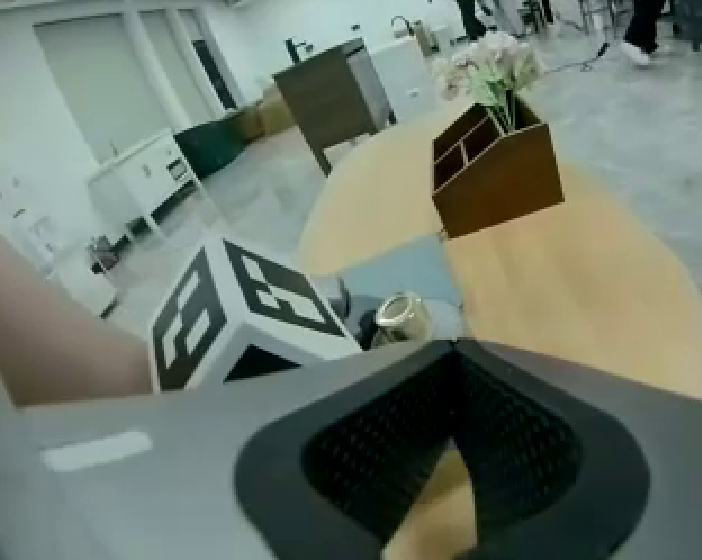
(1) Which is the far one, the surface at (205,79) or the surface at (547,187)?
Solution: the surface at (205,79)
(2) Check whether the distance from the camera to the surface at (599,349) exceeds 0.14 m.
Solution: yes
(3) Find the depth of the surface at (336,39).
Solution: ~4.27 m
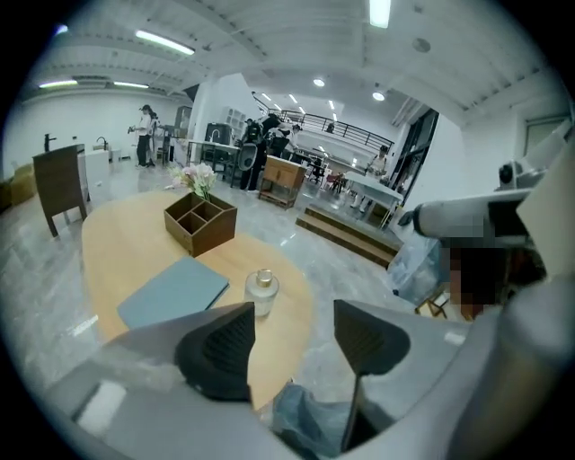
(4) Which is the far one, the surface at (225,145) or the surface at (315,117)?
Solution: the surface at (315,117)
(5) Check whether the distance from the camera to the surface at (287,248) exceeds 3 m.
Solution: no
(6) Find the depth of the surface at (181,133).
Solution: ~2.79 m
